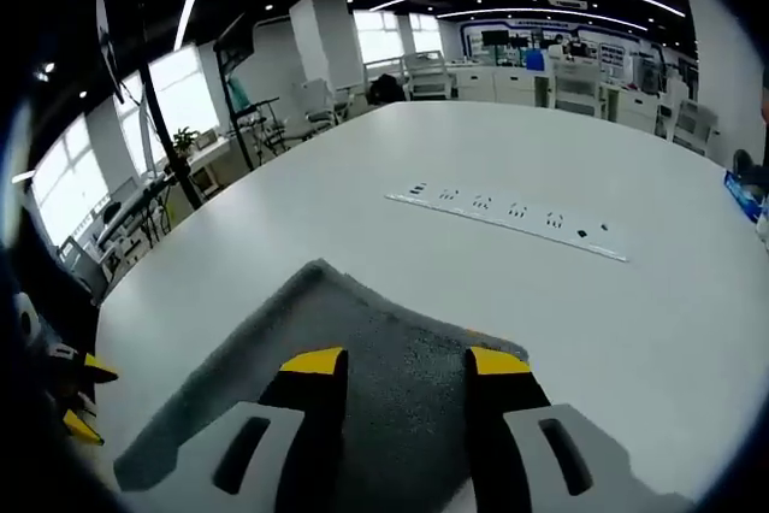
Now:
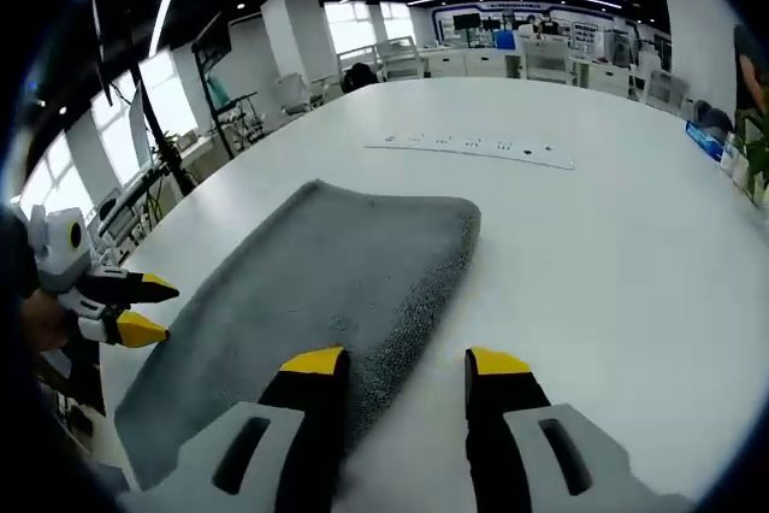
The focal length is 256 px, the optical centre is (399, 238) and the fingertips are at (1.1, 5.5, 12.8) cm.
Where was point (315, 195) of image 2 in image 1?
[319, 286]
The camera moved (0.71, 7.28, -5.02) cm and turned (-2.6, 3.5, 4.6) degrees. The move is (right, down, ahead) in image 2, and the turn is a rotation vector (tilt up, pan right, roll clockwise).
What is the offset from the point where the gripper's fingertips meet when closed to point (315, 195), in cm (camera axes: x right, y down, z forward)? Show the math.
In image 1: (319, 286)
Lens distortion: small
Corrected for the turn = (319, 286) rotated by (2.6, -3.5, -4.6) degrees = (306, 282)
Disparity in y = 282 - 195 = 87 px
Pixels from centre = 282 - 238 = 44 px
Depth = (focal length * move down - pixels from centre * move ahead) / disparity = (256 * 7.28 - 44 * (-5.02)) / 87 = (1863.68 - (-220.88)) / 87 = 2084.56 / 87 = 24.0 cm
Right of the camera ≈ -8.2 cm
Down from the camera ≈ -4.2 cm
From the fingertips = (right, down, depth) - fingertips = (-8.2, -4.2, 24.0) - (1.1, 5.5, 12.8) = (-9.3, -9.7, 11.2) cm
If I closed now, would that point be between the fingertips? no
